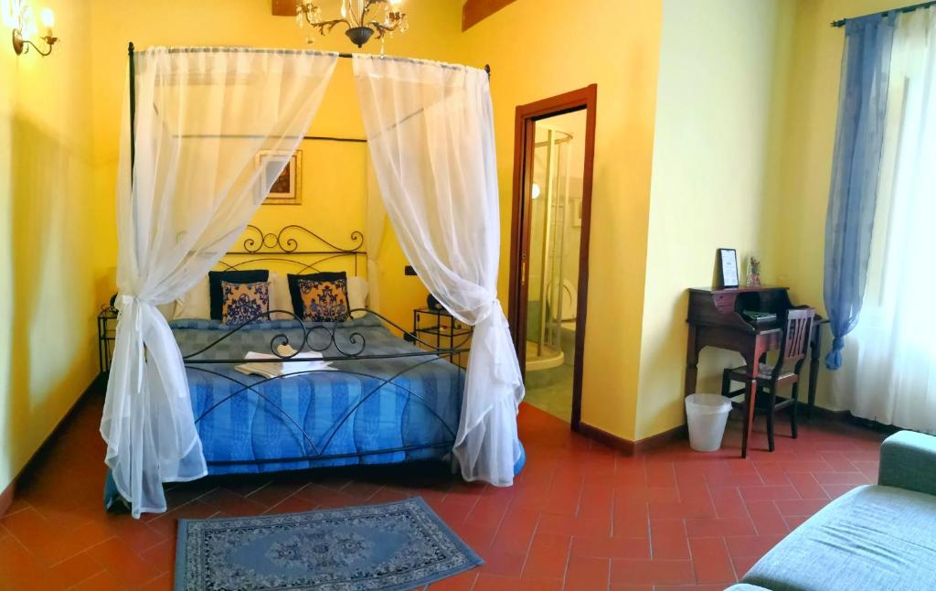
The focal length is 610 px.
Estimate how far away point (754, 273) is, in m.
4.043
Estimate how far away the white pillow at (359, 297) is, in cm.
478.5
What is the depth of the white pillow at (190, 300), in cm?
428.5
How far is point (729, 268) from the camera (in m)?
3.822
